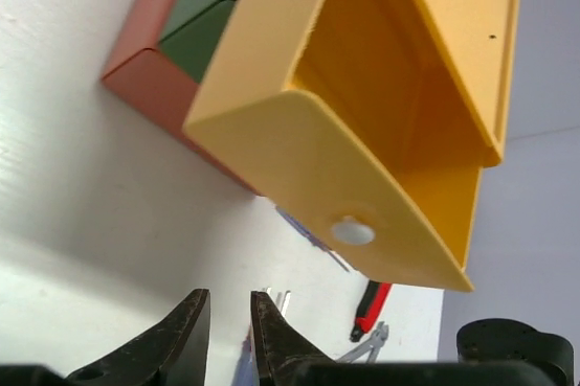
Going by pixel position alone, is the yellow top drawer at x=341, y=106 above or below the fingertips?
Above
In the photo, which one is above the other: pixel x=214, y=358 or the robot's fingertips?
The robot's fingertips
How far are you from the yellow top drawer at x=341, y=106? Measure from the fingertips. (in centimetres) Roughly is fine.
Approximately 17cm
